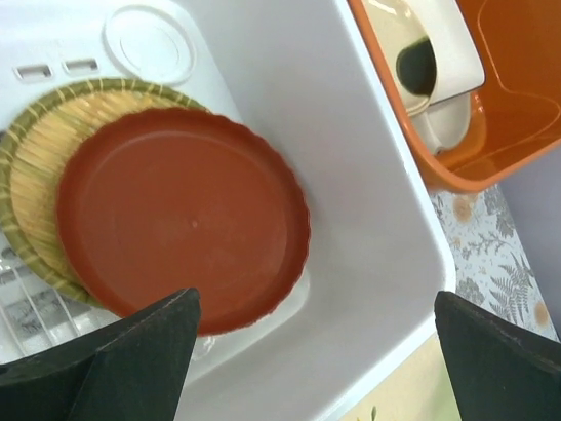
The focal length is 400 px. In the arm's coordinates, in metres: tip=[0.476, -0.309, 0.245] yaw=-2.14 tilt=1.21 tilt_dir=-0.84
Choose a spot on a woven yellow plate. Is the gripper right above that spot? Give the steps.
Woven yellow plate: pixel (37, 146)
Going straight down, the gripper lands at: (181, 323)
Gap right in the image ≈ -0.101 m
Gap up in the image ≈ 0.111 m
Image right, in the arm's axes = (cos(yaw), sin(yaw)) = (cos(-2.14), sin(-2.14)) = (-0.539, -0.842)
Image up, in the arm's axes = (-sin(yaw), cos(yaw)) = (0.842, -0.539)
Move = gap right · image right + gap up · image up = -0.101 · (-0.539, -0.842) + 0.111 · (0.842, -0.539) = (0.148, 0.025) m
New position = tip + move = (0.476, -0.309) + (0.148, 0.025) = (0.624, -0.284) m
Length of the move = √(0.148² + 0.025²) = 0.150 m
Lined up (within 0.02 m)? 0.150 ≥ 0.02, so no
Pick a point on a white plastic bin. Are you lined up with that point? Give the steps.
White plastic bin: pixel (283, 66)
Going straight down, the gripper lands at: (181, 323)
Gap right in the image ≈ 0.042 m
Gap up in the image ≈ 0.191 m
Image right, in the arm's axes = (cos(yaw), sin(yaw)) = (cos(-2.14), sin(-2.14)) = (-0.539, -0.842)
Image up, in the arm's axes = (-sin(yaw), cos(yaw)) = (0.842, -0.539)
Move = gap right · image right + gap up · image up = 0.042 · (-0.539, -0.842) + 0.191 · (0.842, -0.539) = (0.138, -0.138) m
New position = tip + move = (0.476, -0.309) + (0.138, -0.138) = (0.614, -0.447) m
Length of the move = √(0.138² + (-0.138)²) = 0.195 m
Lined up (within 0.02 m)? 0.195 ≥ 0.02, so no
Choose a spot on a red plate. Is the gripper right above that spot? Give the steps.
Red plate: pixel (176, 199)
Going straight down, the gripper lands at: (181, 323)
Gap right in the image ≈ -0.012 m
Gap up in the image ≈ 0.089 m
Image right, in the arm's axes = (cos(yaw), sin(yaw)) = (cos(-2.14), sin(-2.14)) = (-0.539, -0.842)
Image up, in the arm's axes = (-sin(yaw), cos(yaw)) = (0.842, -0.539)
Move = gap right · image right + gap up · image up = -0.012 · (-0.539, -0.842) + 0.089 · (0.842, -0.539) = (0.081, -0.038) m
New position = tip + move = (0.476, -0.309) + (0.081, -0.038) = (0.557, -0.347) m
Length of the move = √(0.081² + (-0.038)²) = 0.089 m
Lined up (within 0.02 m)? 0.089 ≥ 0.02, so no
